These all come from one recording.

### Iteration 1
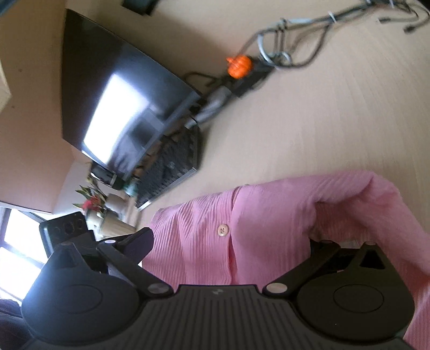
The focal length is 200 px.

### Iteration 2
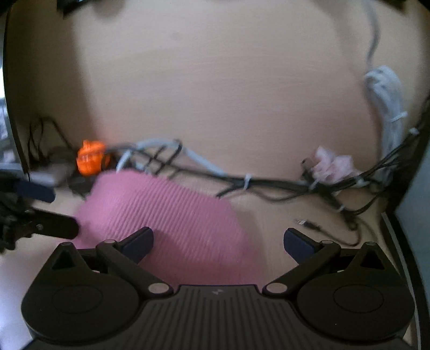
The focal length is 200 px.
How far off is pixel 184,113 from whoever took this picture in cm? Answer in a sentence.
Pixel 184,113 sits about 24.8 cm away.
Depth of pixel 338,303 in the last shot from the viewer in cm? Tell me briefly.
Maybe 4.4 cm.
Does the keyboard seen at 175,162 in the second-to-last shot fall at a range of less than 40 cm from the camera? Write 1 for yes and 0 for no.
0
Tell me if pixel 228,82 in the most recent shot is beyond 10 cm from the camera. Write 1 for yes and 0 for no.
1
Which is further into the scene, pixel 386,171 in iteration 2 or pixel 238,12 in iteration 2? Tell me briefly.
Pixel 386,171 in iteration 2, I'd say.
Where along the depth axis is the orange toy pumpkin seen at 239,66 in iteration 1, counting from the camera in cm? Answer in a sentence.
It's 38.0 cm away.
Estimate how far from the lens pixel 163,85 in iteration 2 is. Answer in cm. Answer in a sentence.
It's 22.6 cm away.
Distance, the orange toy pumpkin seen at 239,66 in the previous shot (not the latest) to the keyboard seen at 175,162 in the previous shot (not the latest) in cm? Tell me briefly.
Roughly 28.3 cm.
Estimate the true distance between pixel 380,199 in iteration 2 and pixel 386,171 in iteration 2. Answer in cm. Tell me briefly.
Approximately 4.7 cm.
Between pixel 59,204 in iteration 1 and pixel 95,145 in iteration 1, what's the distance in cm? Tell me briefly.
About 111.8 cm, straight-line.
